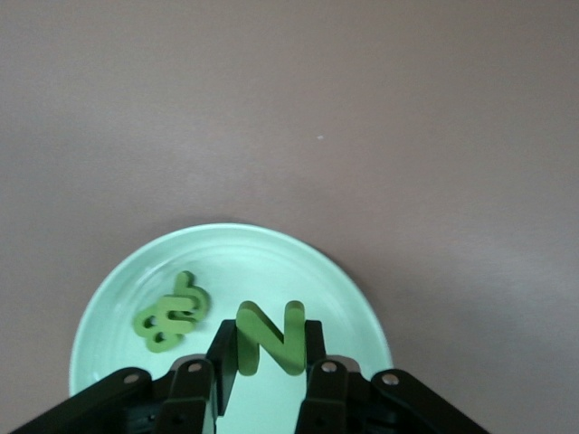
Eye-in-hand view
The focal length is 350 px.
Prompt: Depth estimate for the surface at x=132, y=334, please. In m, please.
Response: Around 0.235 m

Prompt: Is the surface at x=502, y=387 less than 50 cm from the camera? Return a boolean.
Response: True

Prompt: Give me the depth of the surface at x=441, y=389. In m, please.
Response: Around 0.229 m

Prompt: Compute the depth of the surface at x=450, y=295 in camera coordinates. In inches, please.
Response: Around 9.0 in

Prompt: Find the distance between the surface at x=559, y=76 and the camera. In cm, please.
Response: Around 22.7 cm

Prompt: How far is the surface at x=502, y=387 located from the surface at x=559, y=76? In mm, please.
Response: Around 206 mm

